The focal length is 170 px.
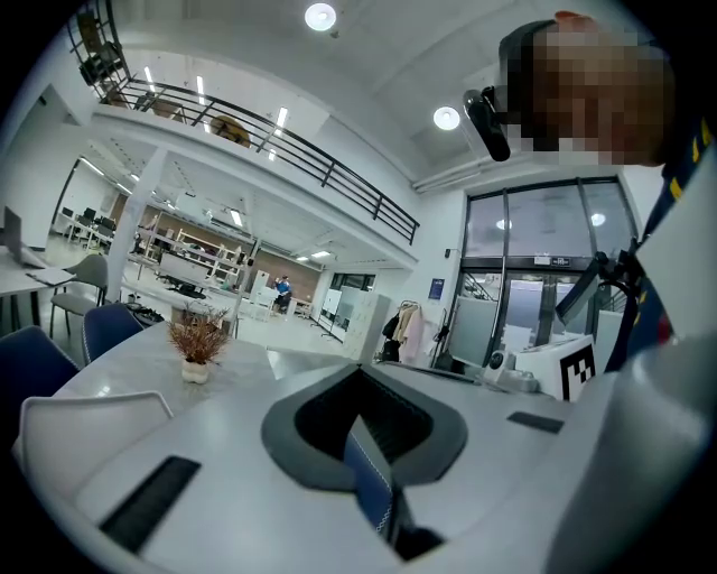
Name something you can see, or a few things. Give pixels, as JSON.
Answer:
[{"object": "table", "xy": [146, 364]}, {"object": "tray", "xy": [66, 407]}, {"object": "plant", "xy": [198, 341]}]

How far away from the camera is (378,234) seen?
3.436 meters

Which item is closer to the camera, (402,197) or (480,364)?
(480,364)

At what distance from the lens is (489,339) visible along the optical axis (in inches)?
103.81

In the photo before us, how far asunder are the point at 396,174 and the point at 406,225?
1.472 meters

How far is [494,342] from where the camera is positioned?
256.7 cm

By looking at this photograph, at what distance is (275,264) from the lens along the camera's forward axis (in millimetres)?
5925

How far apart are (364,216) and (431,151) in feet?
10.132

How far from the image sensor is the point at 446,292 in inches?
130.06

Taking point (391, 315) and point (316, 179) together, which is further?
point (391, 315)

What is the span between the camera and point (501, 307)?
2.638 m

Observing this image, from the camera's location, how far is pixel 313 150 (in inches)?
107.83

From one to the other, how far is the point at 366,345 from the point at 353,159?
446.2cm

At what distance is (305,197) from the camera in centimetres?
255.7

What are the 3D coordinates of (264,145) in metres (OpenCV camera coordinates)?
(-1.610, -2.447, 2.268)

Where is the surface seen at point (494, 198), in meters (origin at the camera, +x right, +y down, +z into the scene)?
(3.285, -2.046, 3.152)

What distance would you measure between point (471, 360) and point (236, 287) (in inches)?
176.62

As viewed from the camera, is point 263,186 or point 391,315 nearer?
point 263,186
